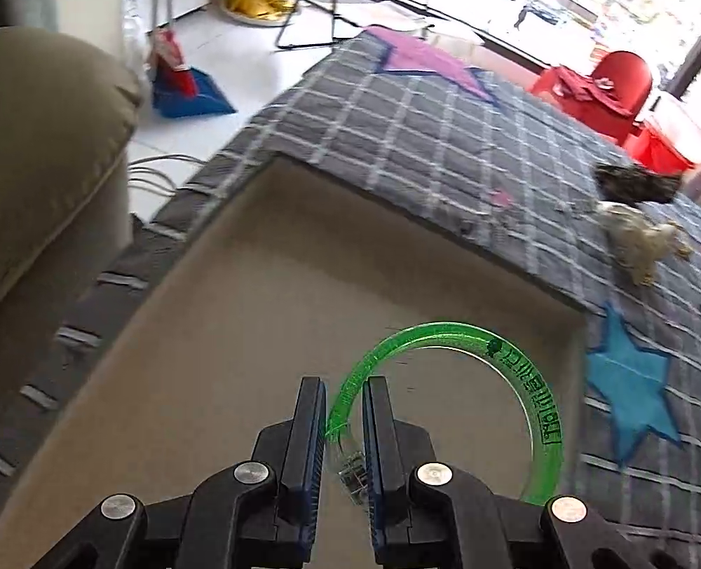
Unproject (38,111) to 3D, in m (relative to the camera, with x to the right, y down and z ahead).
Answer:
(-0.316, -0.175, 0.329)

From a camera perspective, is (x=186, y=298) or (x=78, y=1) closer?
(x=186, y=298)

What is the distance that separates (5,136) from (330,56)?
347mm

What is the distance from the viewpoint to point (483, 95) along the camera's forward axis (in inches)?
17.65

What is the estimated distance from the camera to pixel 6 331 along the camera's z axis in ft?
1.165

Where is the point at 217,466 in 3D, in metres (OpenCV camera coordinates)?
(-0.055, 0.076, 0.163)

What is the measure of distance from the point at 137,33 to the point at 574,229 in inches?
49.69

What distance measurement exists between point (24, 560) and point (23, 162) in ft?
1.164

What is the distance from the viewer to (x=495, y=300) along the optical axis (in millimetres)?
242

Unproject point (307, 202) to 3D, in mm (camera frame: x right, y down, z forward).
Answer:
(-25, -47, 244)

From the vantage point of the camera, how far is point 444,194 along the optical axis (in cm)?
30.9

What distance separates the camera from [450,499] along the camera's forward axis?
70 millimetres

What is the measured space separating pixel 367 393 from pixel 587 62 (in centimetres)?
222.9

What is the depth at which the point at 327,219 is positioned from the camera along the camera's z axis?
0.246 metres

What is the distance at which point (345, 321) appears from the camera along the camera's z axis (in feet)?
0.724

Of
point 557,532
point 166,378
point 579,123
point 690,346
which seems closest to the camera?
point 557,532

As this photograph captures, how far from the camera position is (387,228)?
242mm

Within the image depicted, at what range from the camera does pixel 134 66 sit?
1.052 meters

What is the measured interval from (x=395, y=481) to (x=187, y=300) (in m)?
0.153

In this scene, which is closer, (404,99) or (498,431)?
(498,431)

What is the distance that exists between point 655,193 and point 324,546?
0.456 m

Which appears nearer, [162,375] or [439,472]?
[439,472]

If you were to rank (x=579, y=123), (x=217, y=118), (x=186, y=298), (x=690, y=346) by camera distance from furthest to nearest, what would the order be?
1. (x=217, y=118)
2. (x=579, y=123)
3. (x=690, y=346)
4. (x=186, y=298)
